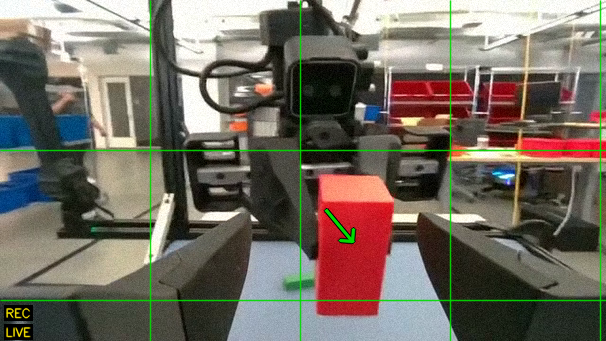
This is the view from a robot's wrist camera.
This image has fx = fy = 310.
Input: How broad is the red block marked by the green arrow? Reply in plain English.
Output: Close to 31 mm.
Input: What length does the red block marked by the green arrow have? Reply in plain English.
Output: I'd guess 67 mm.
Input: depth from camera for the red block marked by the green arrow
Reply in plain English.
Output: I'd say 132 mm.
